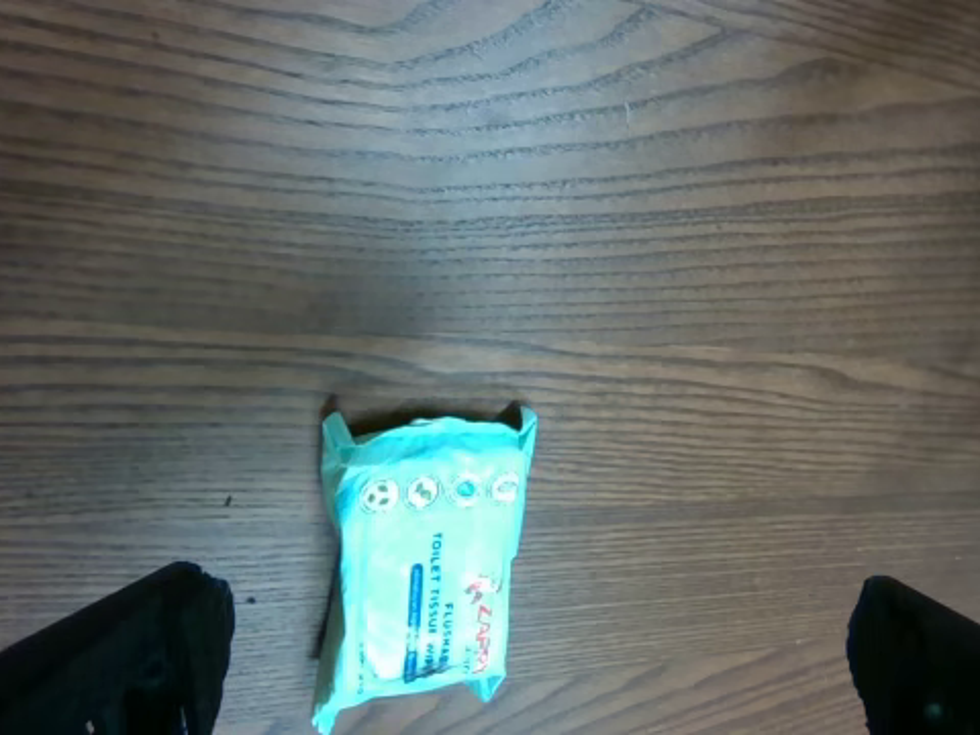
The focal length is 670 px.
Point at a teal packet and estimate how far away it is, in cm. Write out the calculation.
Position in the image: (423, 480)
Endpoints: (340, 566), (510, 572)
Span in pixels = √((510 − 340)² + (572 − 566)²) = 170 px
Actual span ≈ 6.3 cm
Distance from the camera = focal length × actual span ÷ span in pixels = 670 × 6.3 ÷ 170 = 24.8 cm
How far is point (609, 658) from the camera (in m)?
0.317
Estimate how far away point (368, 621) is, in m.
0.234
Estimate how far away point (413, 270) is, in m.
0.228
